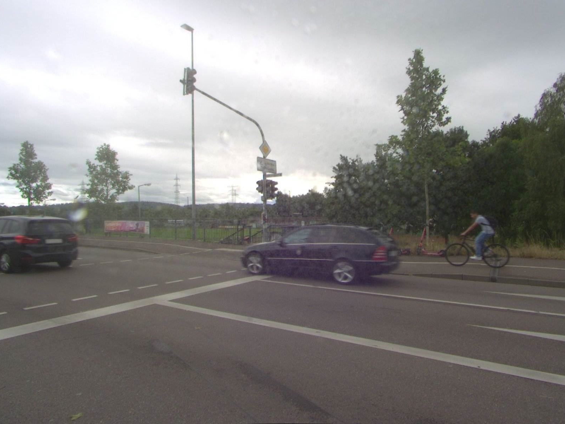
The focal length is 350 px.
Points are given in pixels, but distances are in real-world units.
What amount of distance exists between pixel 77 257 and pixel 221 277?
15.4ft

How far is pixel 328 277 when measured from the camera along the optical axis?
9.41 metres

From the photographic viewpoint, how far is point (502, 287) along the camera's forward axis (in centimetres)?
813

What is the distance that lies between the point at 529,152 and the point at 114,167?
1557 inches

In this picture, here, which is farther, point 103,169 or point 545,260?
point 103,169

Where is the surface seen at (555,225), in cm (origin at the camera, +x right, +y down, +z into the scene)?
(2458, 120, 3086)

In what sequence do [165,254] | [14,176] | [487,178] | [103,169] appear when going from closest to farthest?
[165,254]
[103,169]
[14,176]
[487,178]

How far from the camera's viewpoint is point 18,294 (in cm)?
714

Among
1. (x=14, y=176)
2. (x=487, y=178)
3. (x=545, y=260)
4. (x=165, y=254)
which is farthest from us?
(x=487, y=178)

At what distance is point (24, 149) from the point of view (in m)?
32.5

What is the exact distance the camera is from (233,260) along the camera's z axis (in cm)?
1326

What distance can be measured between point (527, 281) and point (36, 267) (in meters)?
13.9

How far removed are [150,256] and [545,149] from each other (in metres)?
33.3

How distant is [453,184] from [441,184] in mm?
1260

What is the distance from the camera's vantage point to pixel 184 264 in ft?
39.1

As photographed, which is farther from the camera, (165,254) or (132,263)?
(165,254)

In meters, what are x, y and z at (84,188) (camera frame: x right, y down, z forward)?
(-15.33, -1.73, 27.14)

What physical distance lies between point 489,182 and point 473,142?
4699 millimetres

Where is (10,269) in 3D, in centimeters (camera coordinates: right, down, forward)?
(-814, 166, 1045)

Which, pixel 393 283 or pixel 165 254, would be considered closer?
pixel 393 283

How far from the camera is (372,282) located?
8.70 meters

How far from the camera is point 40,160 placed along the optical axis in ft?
108

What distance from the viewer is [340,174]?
141 feet
